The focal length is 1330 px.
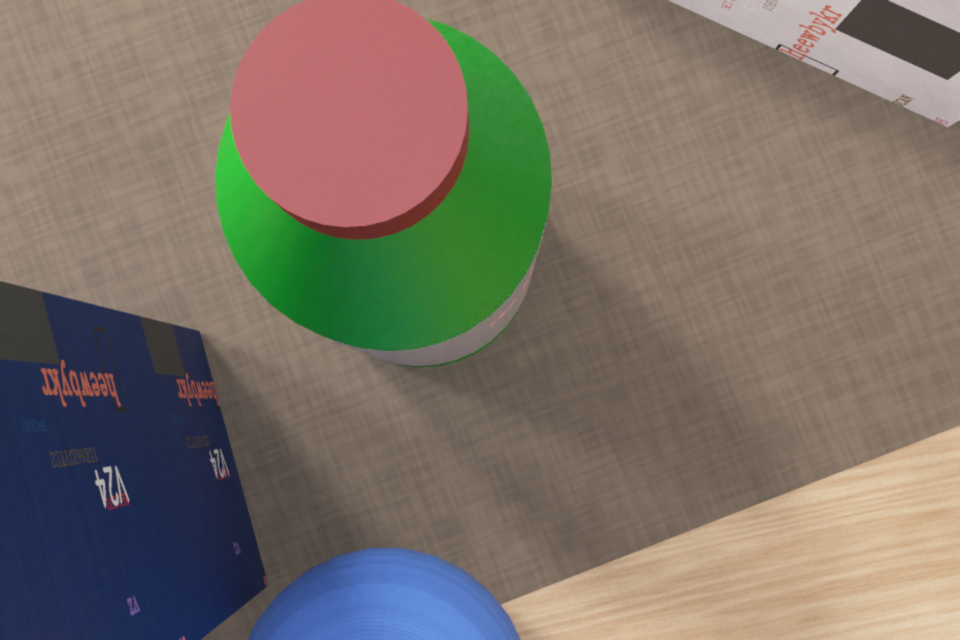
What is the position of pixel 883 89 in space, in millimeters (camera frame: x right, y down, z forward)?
(101, -58, 333)

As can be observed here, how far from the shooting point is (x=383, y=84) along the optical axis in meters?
0.168

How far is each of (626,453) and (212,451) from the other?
0.102 meters

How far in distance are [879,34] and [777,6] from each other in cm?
2.5

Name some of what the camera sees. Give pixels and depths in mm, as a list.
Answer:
- bottle [376,167]: 167 mm

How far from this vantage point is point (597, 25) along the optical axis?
0.341 meters

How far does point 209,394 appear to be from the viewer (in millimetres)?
327

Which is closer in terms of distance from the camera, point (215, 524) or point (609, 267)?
point (215, 524)

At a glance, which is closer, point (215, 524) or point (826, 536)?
point (215, 524)

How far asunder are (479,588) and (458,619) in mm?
16

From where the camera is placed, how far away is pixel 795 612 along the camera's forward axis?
332 millimetres

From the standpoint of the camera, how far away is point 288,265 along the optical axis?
203 millimetres

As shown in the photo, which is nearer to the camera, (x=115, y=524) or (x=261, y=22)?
(x=115, y=524)

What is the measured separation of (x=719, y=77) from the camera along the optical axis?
0.340 m

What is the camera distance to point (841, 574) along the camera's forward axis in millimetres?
333

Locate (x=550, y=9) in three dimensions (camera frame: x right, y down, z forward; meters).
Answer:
(0.018, -0.080, 0.342)

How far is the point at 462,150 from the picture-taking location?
171 millimetres

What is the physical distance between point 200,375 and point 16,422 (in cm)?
13.2
